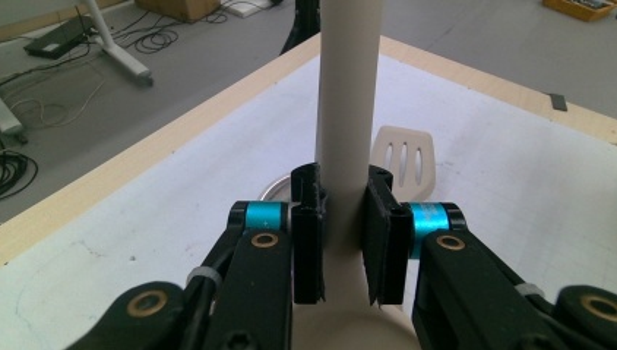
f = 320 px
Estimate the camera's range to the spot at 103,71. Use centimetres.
167.1 centimetres.

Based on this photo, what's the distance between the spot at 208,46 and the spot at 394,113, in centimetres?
168.5 centimetres.

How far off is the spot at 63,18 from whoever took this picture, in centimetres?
191.8 centimetres.

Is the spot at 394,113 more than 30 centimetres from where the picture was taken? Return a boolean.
True

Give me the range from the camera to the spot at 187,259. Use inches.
12.6 inches.

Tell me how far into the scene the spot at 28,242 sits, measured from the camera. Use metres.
0.332 metres.

